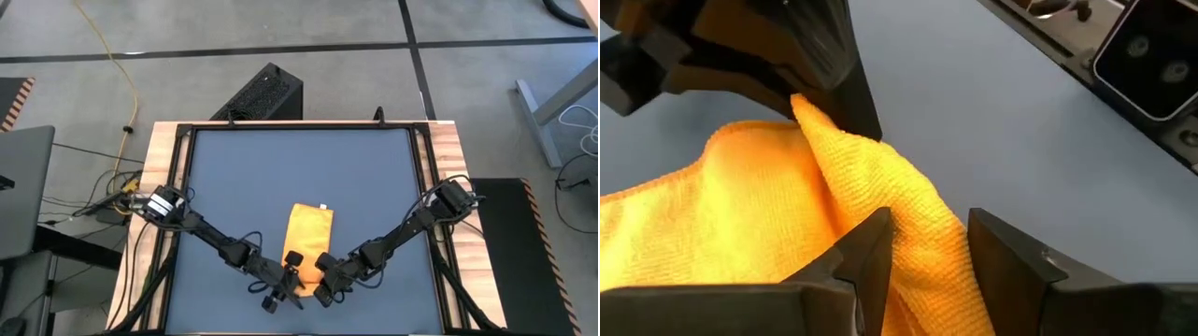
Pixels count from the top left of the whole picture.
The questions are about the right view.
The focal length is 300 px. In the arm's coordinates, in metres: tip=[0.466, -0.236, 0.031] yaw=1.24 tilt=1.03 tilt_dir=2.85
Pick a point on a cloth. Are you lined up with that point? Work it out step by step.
Cloth: pixel (921, 210)
Going straight down, the gripper lands at: (929, 224)
Offset right in the picture ≈ -0.003 m
Offset up in the picture ≈ 0.003 m
Picture right, in the arm's axes = (cos(yaw), sin(yaw)) = (cos(1.24), sin(1.24)) = (0.325, 0.946)
Picture up, in the arm's axes = (-sin(yaw), cos(yaw)) = (-0.946, 0.325)
Move = offset right * picture right + offset up * picture up = -0.003 * (0.325, 0.946) + 0.003 * (-0.946, 0.325) = (-0.004, -0.002) m
Goal = tip + move = (0.466, -0.236) + (-0.004, -0.002) = (0.462, -0.238) m
Distance to move = sqrt((-0.004)^2 + (-0.002)^2) = 0.004 m
Lined up (within 0.02 m)? 0.004 < 0.02, so yes
